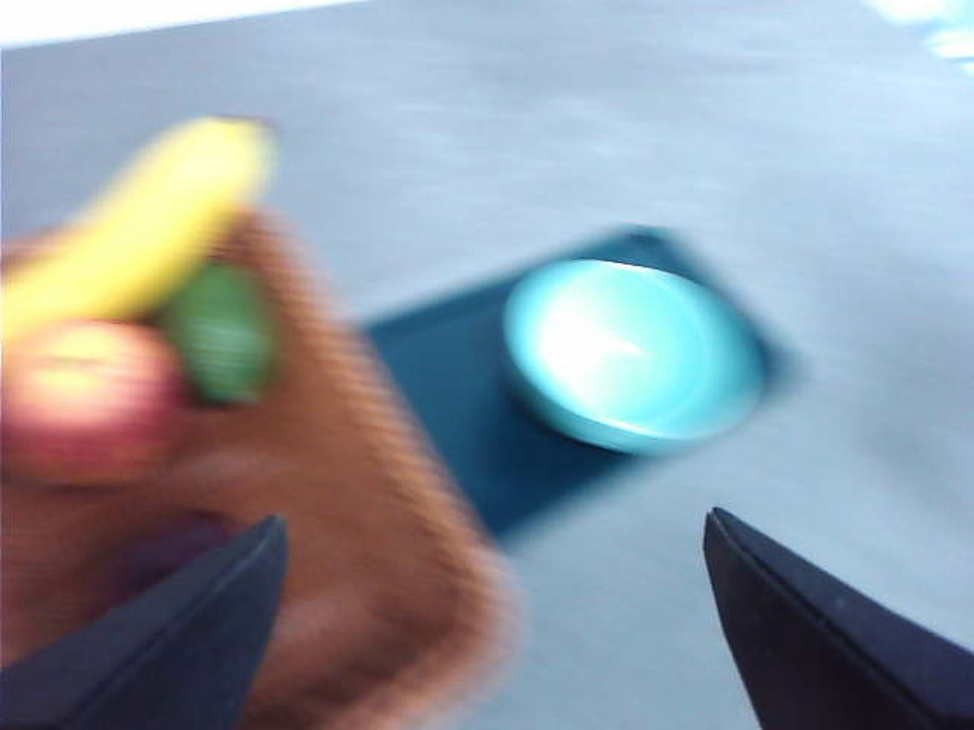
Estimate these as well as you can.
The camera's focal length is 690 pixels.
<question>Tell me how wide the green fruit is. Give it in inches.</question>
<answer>1.8 in</answer>
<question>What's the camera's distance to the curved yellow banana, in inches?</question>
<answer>12.7 in</answer>
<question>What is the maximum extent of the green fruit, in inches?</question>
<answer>2.6 in</answer>
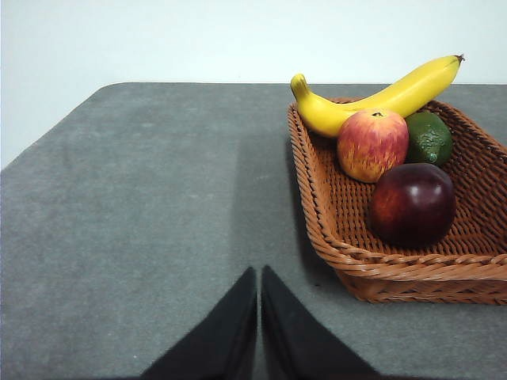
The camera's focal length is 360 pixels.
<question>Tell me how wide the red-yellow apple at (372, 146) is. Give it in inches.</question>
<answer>2.6 in</answer>
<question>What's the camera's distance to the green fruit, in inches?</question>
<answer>14.3 in</answer>
